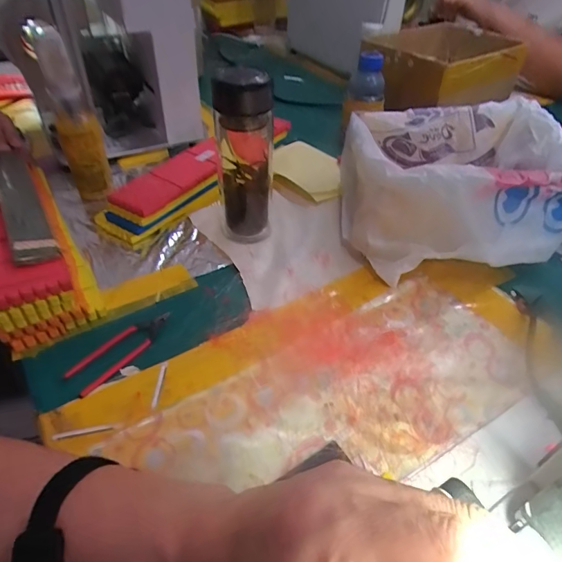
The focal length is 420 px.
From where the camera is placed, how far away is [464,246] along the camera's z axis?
47.2 centimetres

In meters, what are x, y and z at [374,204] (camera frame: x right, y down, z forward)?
(0.107, -0.088, 0.478)

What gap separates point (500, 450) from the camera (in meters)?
0.36

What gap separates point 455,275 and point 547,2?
1163 mm

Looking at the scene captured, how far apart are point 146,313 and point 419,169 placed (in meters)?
0.34

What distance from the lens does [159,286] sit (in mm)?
515

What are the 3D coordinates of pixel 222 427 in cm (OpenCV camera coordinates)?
(-5.2, 13.0, 37.1)

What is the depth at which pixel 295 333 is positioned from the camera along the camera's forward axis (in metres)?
0.44

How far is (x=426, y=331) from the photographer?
456 mm

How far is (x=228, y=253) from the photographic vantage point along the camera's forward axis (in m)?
0.57

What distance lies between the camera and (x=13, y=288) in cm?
43.1

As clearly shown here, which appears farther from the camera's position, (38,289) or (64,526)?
(38,289)

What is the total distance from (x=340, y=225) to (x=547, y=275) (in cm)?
27.9

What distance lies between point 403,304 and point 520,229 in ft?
0.55

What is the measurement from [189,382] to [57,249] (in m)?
0.22

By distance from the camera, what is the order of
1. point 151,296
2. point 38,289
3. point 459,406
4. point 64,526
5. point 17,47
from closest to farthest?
point 64,526 < point 459,406 < point 38,289 < point 151,296 < point 17,47

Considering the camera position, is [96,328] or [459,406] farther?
[96,328]

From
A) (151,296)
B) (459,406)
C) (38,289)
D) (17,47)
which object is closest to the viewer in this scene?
(459,406)

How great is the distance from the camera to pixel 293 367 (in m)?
0.41

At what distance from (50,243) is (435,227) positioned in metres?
0.43

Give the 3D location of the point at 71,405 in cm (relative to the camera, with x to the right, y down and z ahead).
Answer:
(-19.6, 11.7, 39.0)

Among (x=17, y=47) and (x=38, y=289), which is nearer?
(x=38, y=289)

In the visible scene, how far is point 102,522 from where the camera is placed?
0.788 ft
